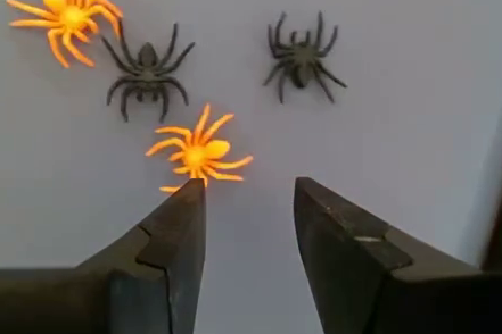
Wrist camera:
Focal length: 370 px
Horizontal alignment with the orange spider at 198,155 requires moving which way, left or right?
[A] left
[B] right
A

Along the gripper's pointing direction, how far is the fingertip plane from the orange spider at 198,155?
1.6 cm

